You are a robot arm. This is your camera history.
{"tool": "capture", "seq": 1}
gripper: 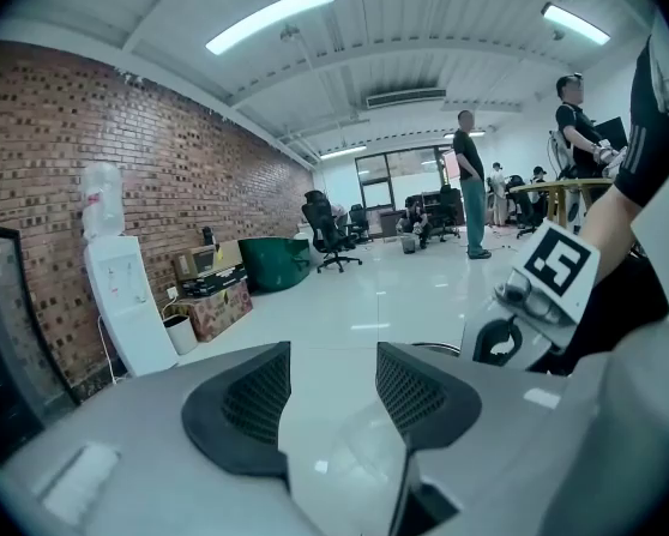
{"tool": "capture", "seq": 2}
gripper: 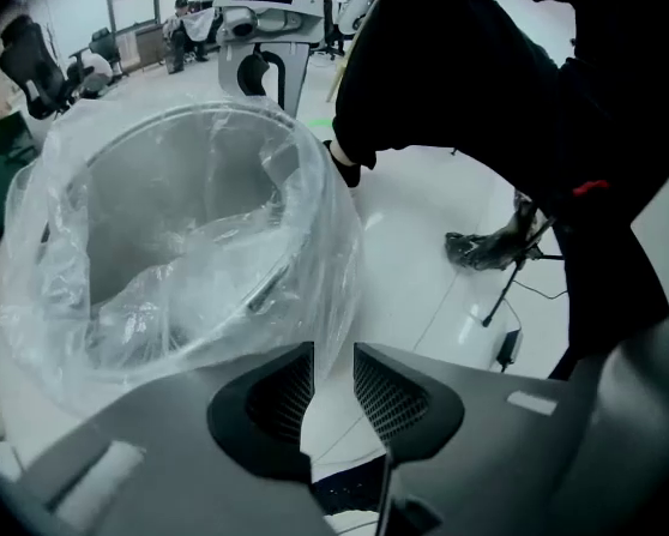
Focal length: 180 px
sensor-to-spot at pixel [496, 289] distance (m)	0.50
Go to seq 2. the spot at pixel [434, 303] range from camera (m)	0.43
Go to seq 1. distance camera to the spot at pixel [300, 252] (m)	2.42
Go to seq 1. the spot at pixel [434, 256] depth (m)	2.43
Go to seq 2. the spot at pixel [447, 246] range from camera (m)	0.50
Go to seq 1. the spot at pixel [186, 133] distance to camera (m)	1.29
